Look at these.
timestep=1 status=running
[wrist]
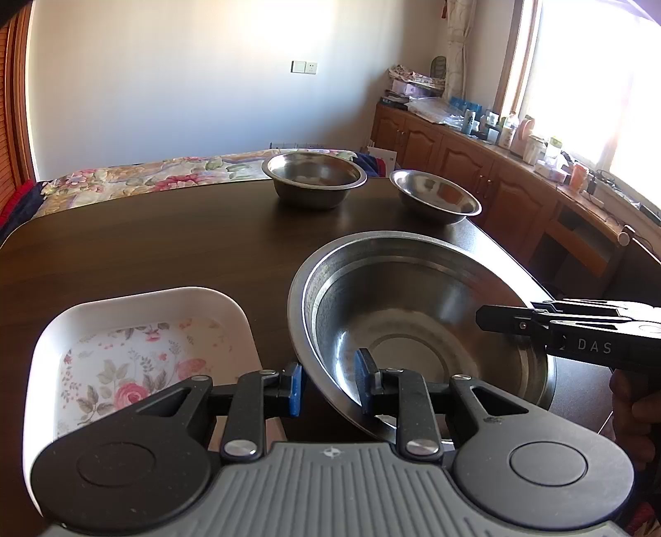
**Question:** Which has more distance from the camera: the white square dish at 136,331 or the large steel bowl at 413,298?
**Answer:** the large steel bowl

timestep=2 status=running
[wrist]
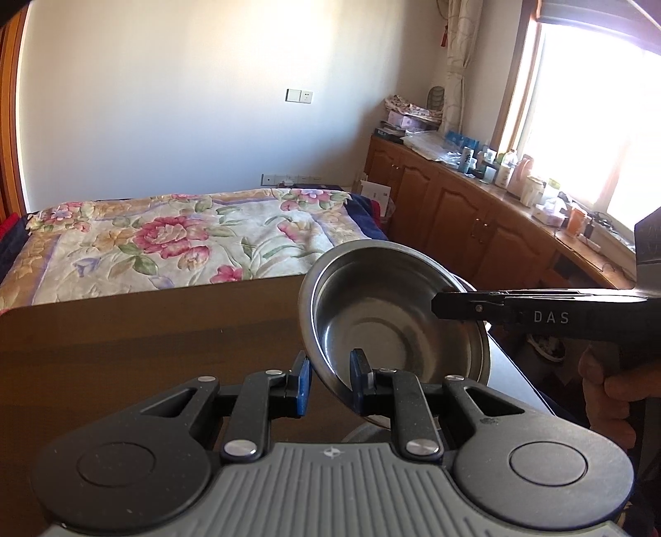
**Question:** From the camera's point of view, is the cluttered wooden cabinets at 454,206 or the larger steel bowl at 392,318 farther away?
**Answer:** the cluttered wooden cabinets

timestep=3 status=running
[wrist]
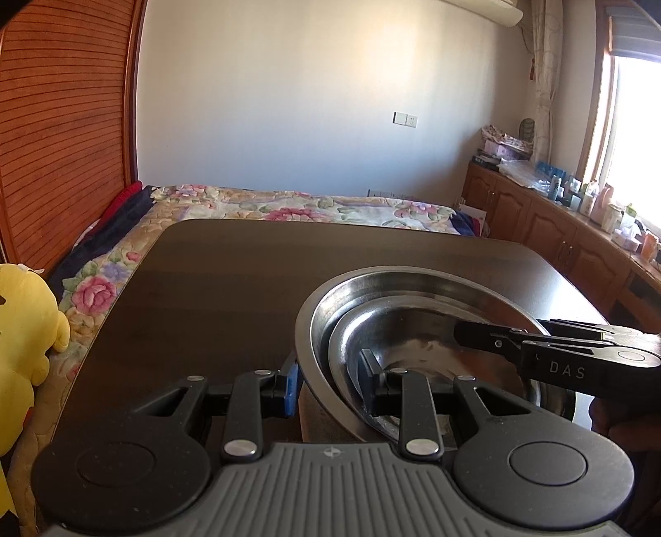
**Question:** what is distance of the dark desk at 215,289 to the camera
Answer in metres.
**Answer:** 0.310 metres

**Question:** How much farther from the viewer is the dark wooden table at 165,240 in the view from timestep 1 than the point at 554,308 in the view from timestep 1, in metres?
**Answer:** 0.101 metres

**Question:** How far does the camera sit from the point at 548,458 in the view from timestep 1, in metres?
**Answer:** 0.047 metres

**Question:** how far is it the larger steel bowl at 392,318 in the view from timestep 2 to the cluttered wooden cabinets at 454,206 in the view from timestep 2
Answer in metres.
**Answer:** 1.476 metres

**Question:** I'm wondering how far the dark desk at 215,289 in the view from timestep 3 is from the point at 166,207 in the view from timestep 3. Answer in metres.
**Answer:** 0.958 metres

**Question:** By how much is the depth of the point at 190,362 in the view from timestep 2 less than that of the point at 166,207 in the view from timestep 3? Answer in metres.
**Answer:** 0.772 metres

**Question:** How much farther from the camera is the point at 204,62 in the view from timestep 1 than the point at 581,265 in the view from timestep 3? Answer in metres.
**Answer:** 0.274 metres

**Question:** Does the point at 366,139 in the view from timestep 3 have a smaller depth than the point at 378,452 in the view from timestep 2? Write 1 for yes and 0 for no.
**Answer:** 0

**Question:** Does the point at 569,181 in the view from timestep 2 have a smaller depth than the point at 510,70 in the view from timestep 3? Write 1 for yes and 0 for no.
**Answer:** 1

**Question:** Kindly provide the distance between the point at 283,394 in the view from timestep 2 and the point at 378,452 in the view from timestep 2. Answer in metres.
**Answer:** 0.049 metres

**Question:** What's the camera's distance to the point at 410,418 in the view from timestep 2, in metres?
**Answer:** 0.073 metres

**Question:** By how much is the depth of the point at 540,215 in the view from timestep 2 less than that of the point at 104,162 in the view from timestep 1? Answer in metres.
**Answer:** 0.403 metres

